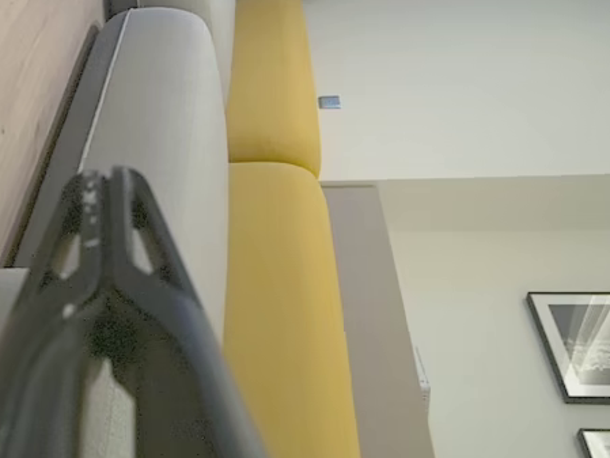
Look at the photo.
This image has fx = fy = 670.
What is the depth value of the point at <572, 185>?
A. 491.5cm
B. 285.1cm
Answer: B
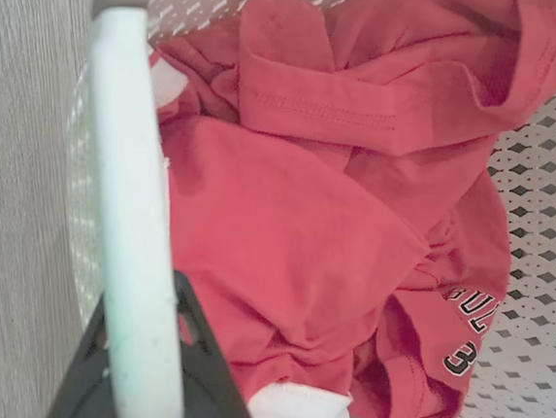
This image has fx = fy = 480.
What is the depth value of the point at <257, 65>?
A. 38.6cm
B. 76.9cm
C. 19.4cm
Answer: C
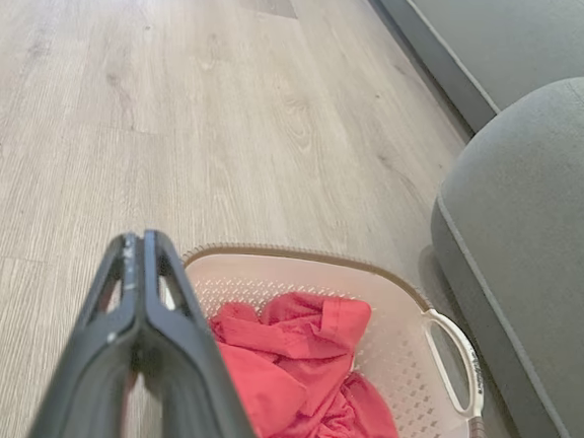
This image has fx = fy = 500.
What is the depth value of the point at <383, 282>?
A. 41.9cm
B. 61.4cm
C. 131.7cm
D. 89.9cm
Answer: B
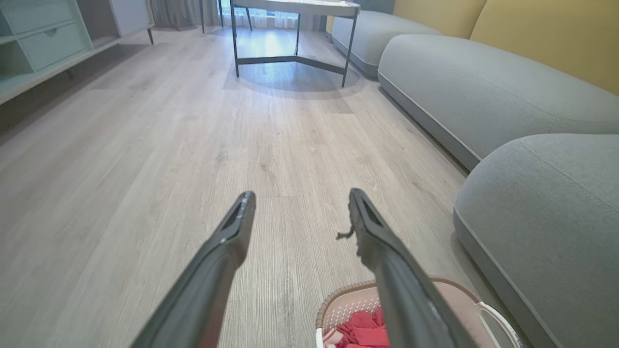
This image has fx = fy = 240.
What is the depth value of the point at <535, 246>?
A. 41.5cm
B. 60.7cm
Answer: A
